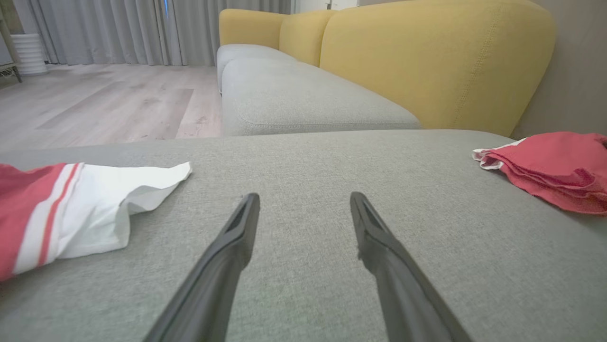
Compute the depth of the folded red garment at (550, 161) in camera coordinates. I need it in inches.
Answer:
Seen from the camera, the folded red garment at (550, 161) lies at a depth of 10.7 in.
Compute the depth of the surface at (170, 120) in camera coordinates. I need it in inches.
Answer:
Seen from the camera, the surface at (170, 120) lies at a depth of 53.9 in.
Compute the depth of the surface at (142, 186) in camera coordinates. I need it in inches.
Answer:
Seen from the camera, the surface at (142, 186) lies at a depth of 6.8 in.
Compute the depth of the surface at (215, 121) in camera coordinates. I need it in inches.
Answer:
Seen from the camera, the surface at (215, 121) lies at a depth of 56.2 in.
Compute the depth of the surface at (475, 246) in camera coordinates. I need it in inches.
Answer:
Seen from the camera, the surface at (475, 246) lies at a depth of 7.5 in.
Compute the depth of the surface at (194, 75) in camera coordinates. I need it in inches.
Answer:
Seen from the camera, the surface at (194, 75) lies at a depth of 99.6 in.
